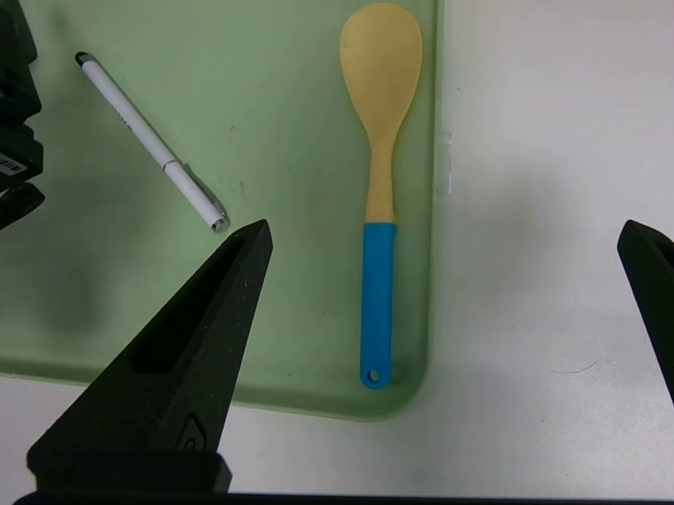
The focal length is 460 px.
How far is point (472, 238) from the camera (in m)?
0.221
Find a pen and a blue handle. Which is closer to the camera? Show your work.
Pen: at (199, 200), depth: about 24.2 cm
Blue handle: at (380, 232), depth: about 21.4 cm
Depths: 21.4 < 24.2
Closer to the camera: blue handle
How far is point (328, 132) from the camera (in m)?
0.235
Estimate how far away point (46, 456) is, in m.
0.063
